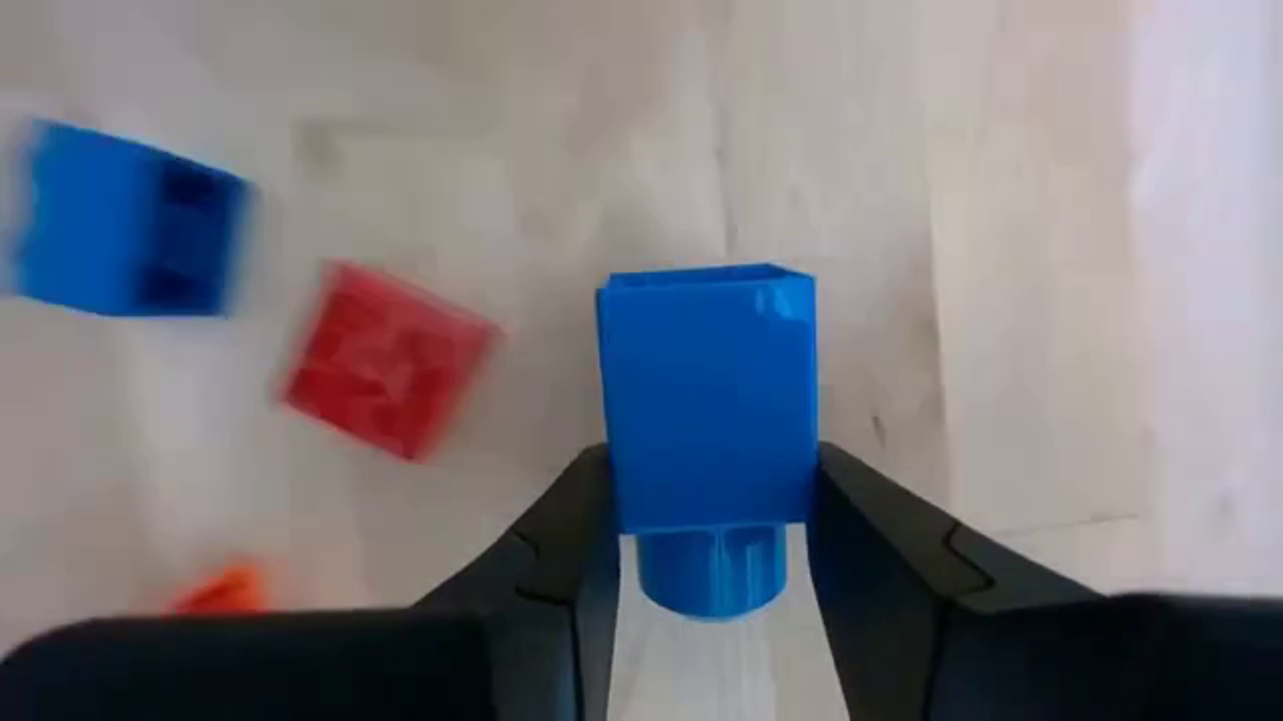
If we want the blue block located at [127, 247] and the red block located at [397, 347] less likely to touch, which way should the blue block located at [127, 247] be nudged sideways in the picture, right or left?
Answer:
Left.
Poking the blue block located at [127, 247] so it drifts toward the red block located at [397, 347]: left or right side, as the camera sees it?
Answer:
Left.
